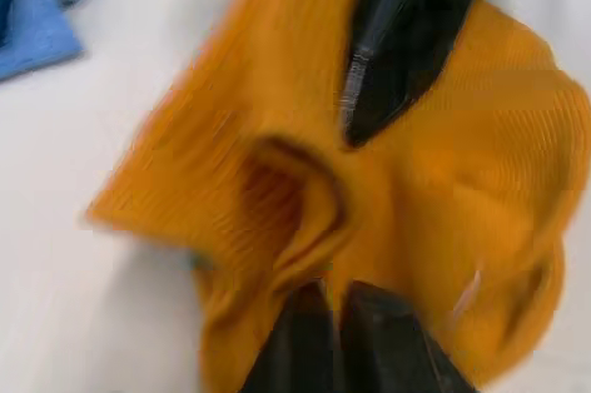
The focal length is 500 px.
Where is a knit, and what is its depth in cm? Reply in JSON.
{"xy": [447, 213], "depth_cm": 9.9}
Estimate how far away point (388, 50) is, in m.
0.114
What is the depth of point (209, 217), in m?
0.096
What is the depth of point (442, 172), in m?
0.108
